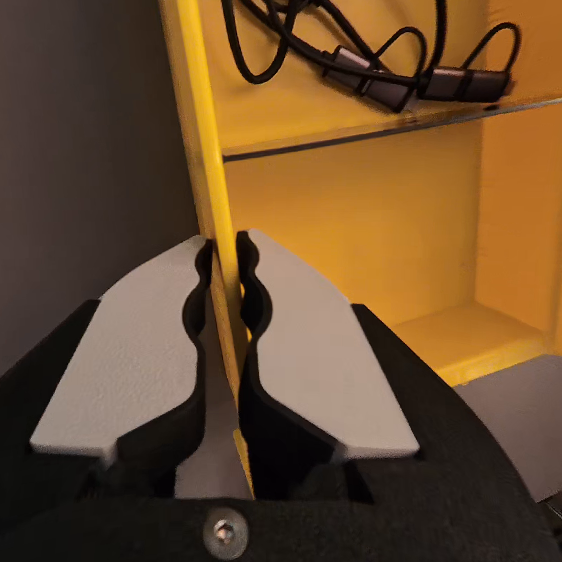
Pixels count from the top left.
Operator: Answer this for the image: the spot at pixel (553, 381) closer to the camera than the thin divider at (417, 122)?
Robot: No
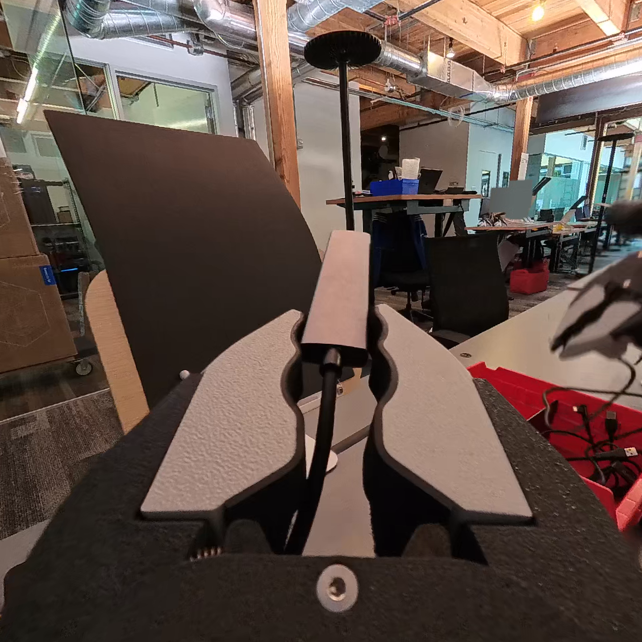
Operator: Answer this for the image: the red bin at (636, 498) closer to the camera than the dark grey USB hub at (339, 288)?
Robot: No
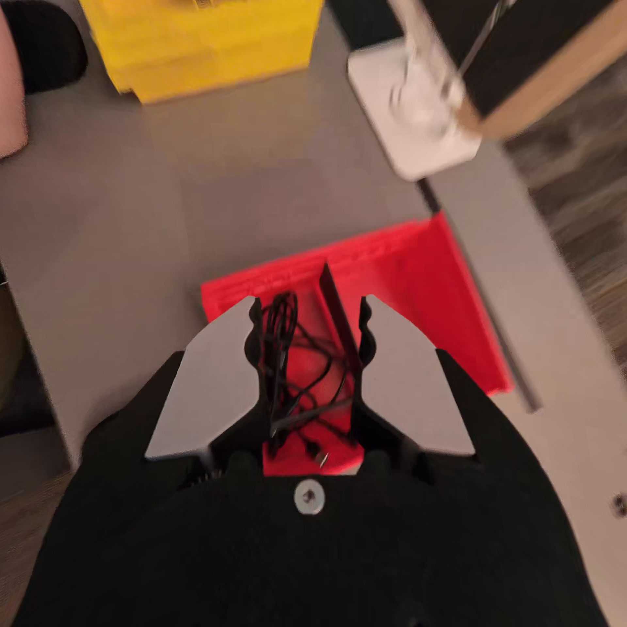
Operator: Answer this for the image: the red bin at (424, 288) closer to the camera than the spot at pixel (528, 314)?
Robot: Yes
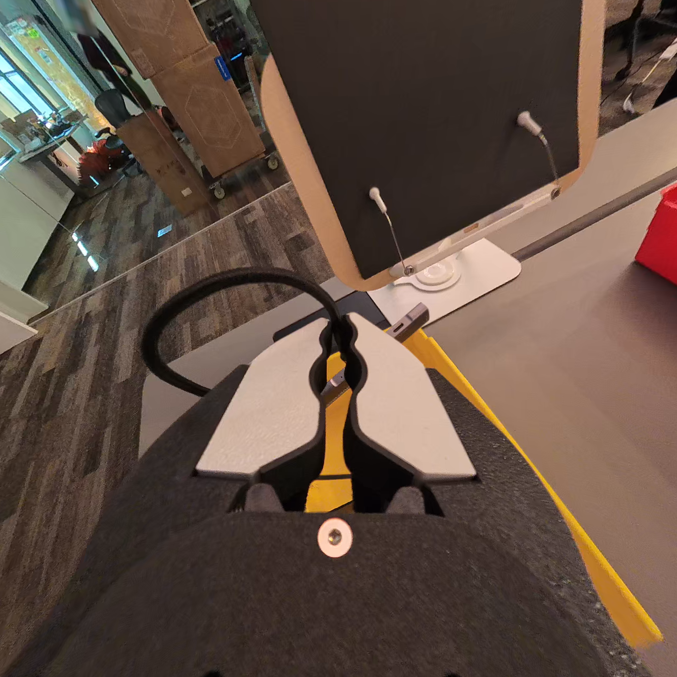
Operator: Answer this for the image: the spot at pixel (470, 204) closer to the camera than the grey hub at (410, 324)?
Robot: No
